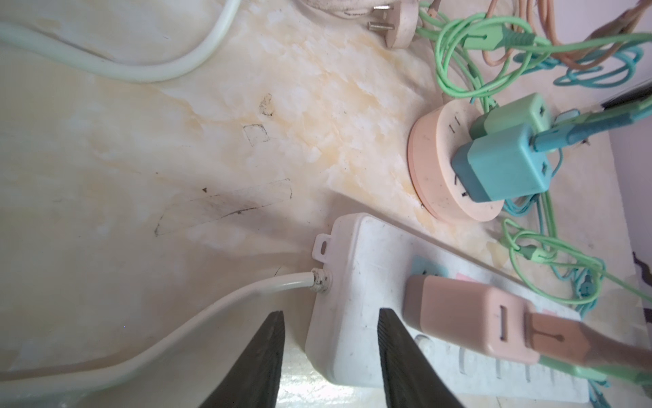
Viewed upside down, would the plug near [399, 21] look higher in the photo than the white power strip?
no

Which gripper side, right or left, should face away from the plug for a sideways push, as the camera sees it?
left

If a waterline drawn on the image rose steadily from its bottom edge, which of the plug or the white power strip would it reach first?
the white power strip

